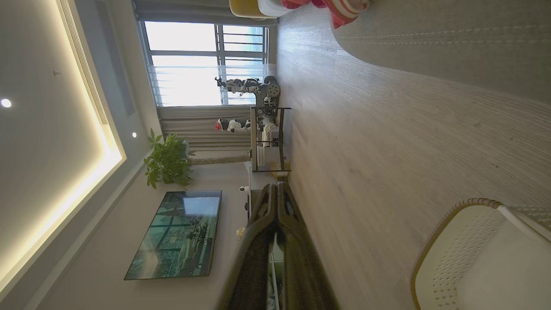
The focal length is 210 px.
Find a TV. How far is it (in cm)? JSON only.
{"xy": [174, 253], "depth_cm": 236.0}
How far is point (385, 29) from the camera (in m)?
0.282
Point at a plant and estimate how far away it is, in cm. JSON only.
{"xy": [167, 162], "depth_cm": 350.3}
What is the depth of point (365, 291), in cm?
95.6
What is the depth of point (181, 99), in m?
3.835
